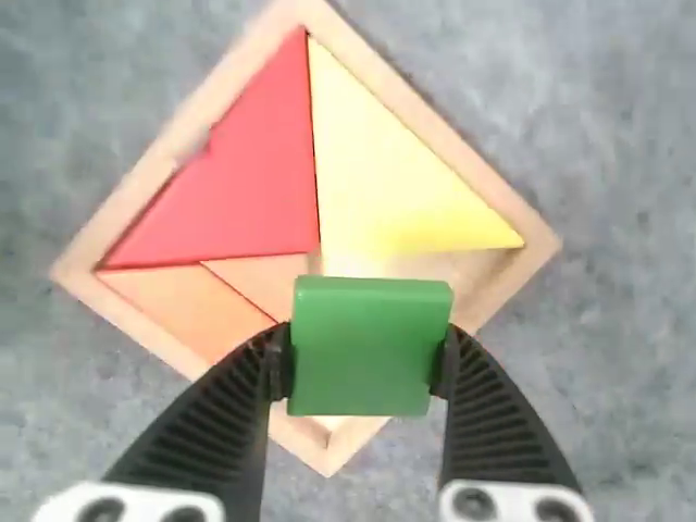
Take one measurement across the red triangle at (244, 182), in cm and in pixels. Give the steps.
Physical size ≈ 4.6 cm
Edges: (203, 148), (317, 243)
Apparent size = √((317 - 203)² + (243 - 148)²) = 148 px
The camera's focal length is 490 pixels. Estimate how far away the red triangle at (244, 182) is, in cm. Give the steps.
Depth = focal length · physical size / apparent size = 490 · 4.6 / 148 = 15.2 cm
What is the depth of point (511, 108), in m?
0.165
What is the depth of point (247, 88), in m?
0.152
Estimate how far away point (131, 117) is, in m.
0.159
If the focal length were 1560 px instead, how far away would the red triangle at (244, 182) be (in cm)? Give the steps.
Depth = focal length · physical size / apparent size = 1560 · 4.6 / 148 = 48.5 cm
